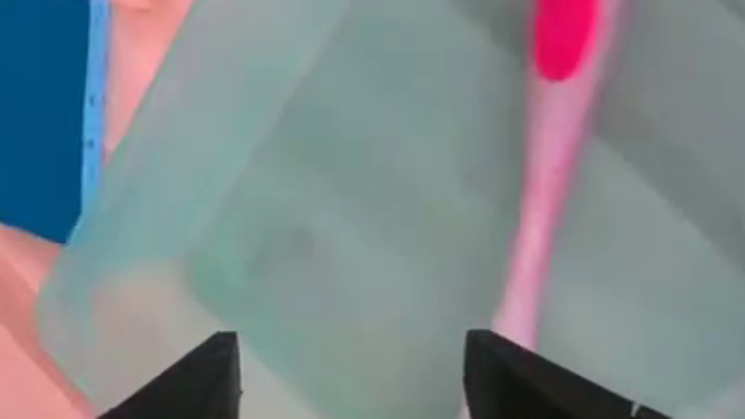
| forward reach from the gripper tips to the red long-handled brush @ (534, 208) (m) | 0.08 |
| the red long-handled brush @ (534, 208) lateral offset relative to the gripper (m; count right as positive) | 0.06 |
